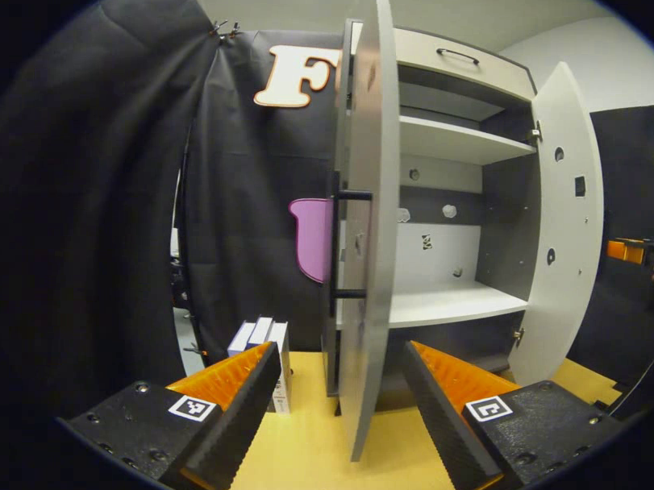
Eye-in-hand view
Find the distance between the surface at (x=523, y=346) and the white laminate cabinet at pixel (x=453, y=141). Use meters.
0.595 m
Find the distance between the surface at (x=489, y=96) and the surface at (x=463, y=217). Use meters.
0.418 m
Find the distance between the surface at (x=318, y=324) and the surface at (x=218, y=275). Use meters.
0.378 m
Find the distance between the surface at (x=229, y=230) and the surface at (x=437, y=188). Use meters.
0.641 m
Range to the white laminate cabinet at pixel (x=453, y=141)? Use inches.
19.7 in
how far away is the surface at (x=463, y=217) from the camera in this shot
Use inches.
27.8 in
